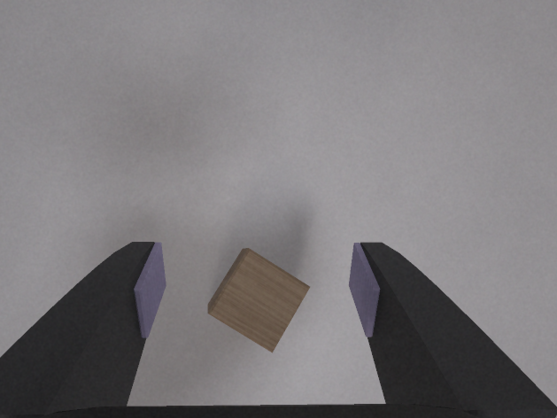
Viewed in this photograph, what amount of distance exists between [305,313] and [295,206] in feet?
0.190

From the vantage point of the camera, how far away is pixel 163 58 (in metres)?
0.218

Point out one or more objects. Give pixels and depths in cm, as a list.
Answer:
- cube [258,298]: 18.0 cm

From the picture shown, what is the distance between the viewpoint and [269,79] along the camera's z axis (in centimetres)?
22.8

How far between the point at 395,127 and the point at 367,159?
2.7cm

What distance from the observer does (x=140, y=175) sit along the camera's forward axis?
0.687ft

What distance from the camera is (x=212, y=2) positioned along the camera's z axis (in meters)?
0.227

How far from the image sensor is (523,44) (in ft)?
0.855

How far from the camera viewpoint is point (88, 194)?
0.204 meters

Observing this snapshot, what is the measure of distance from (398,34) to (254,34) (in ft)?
0.293

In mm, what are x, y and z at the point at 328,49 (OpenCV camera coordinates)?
(29, -94, 236)

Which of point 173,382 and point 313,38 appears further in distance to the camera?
point 313,38

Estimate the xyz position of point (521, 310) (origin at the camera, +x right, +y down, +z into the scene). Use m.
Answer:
(0.143, 0.060, 0.240)

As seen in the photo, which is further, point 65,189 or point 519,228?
point 519,228

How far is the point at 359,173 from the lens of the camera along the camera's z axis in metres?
0.231

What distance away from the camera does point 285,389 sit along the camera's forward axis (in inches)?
8.30

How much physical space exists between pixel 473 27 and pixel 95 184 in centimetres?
24.7
